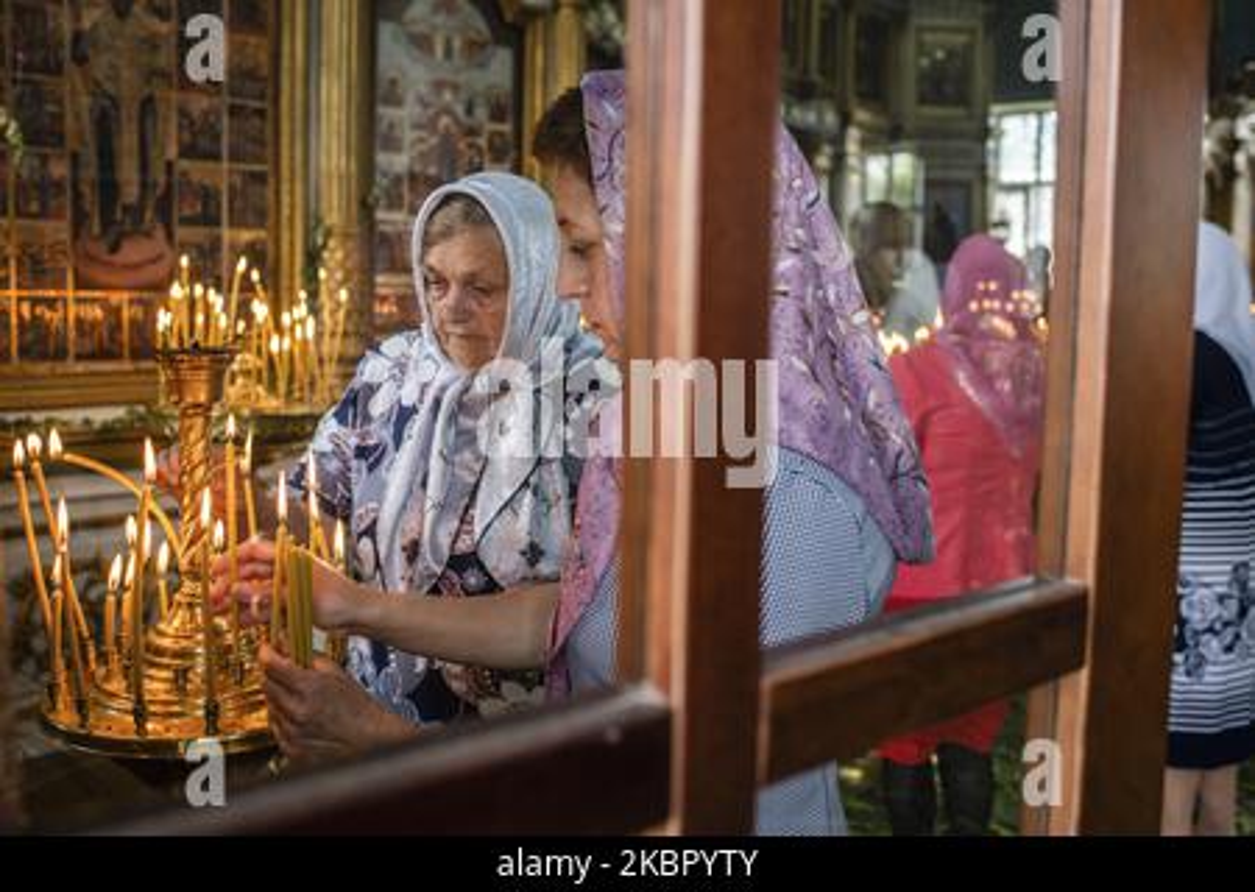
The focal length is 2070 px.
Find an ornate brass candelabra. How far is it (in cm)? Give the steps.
Location: (182, 636)
Edges: (157, 756), (210, 349)
Size in the image = √((210 − 157)² + (756 − 349)²) = 410 px
True size ≈ 47.4 cm
Depth = focal length × true size ÷ size in the image = 2070 × 47.4 ÷ 410 = 239.3 cm
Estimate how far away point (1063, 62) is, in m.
1.71
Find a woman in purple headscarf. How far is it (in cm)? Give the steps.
Location: (815, 452)
Edges: (620, 73), (843, 826)
Size in the image = √((843 − 620)² + (826 − 73)²) = 785 px
True size ≈ 86.1 cm
Depth = focal length × true size ÷ size in the image = 2070 × 86.1 ÷ 785 = 227.0 cm
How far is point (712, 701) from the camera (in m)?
1.48
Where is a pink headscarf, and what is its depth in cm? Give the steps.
Location: (801, 341)
Edges: (617, 73), (902, 558)
Size in the image = √((902 − 617)² + (558 − 73)²) = 563 px
True size ≈ 62.1 cm
Depth = focal length × true size ÷ size in the image = 2070 × 62.1 ÷ 563 = 228.3 cm
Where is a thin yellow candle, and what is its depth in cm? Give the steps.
Location: (140, 575)
Edges: (135, 695), (149, 441)
Size in the image = √((149 − 135)² + (695 − 441)²) = 254 px
True size ≈ 27.9 cm
Depth = focal length × true size ÷ size in the image = 2070 × 27.9 ÷ 254 = 227.4 cm
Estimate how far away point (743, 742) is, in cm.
149.6
